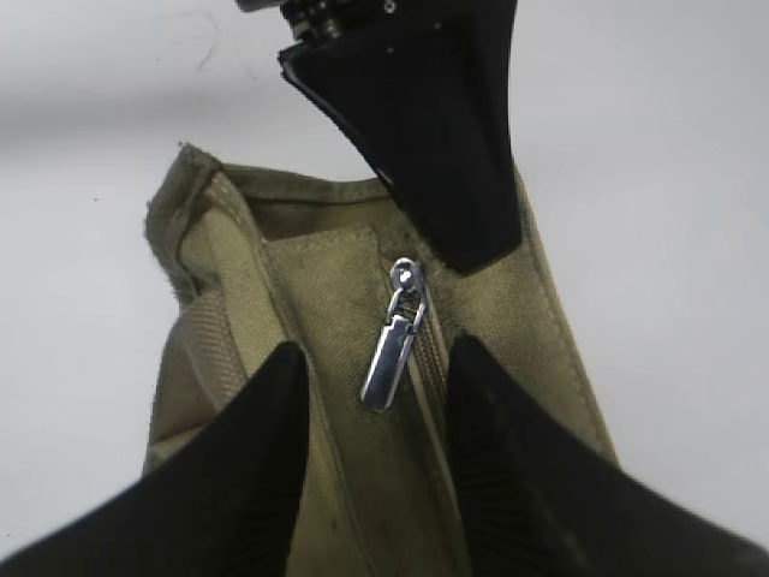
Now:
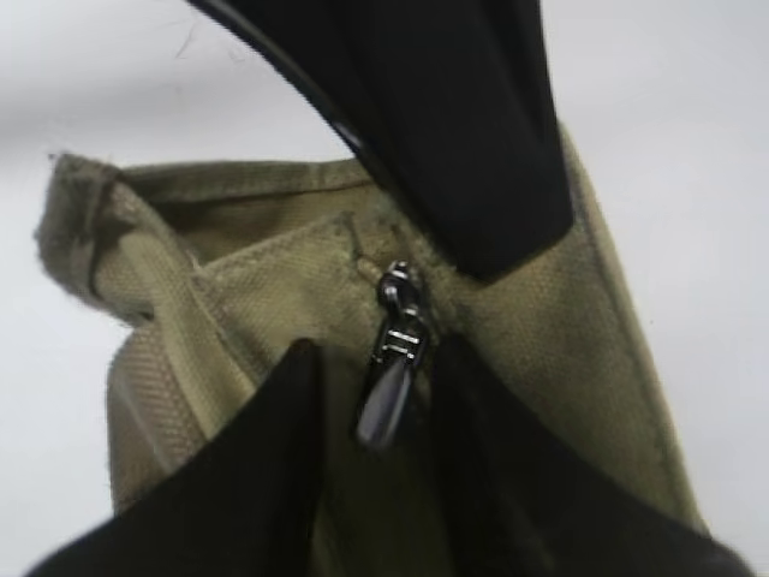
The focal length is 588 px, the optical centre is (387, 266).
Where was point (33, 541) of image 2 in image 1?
[50, 492]
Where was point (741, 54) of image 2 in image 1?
[706, 114]
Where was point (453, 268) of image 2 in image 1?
[443, 264]
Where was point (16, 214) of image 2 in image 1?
[54, 203]
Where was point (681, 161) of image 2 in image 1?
[645, 204]
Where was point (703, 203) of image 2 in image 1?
[662, 242]
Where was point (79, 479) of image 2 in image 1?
[96, 440]
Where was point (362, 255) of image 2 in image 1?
[380, 251]
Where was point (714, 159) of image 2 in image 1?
[674, 204]
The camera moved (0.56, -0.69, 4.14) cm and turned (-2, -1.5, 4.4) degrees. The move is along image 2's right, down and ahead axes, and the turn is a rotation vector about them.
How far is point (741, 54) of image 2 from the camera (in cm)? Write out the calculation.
Same point in image 1: (706, 114)
Lens distortion: small
Without the rotation = (706, 114) rotated by (2, 1.5, -4.4) degrees = (716, 64)
Parallax in x = 716 − 741 = -25 px
Pixels from centre = 716 − 387 = 329 px
Depth = (focal length × move right − pixels from centre × move ahead) / parallax = (588 × 0.56 − 329 × 4.14) / (-25) = (329.28 − 1362.06) / (-25) = -1032.78 / (-25) = 41.3 cm
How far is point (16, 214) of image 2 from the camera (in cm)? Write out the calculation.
Same point in image 1: (54, 203)
Lens distortion: small
Without the rotation = (54, 203) rotated by (2, 1.5, -4.4) degrees = (68, 208)
Parallax in x = 68 − 16 = 52 px
Pixels from centre = 68 − 387 = -319 px
Depth = (focal length × move right − pixels from centre × move ahead) / parallax = (588 × 0.56 − (-319) × 4.14) / 52 = (329.28 − (-1320.66)) / 52 = 1649.94 / 52 = 31.7 cm
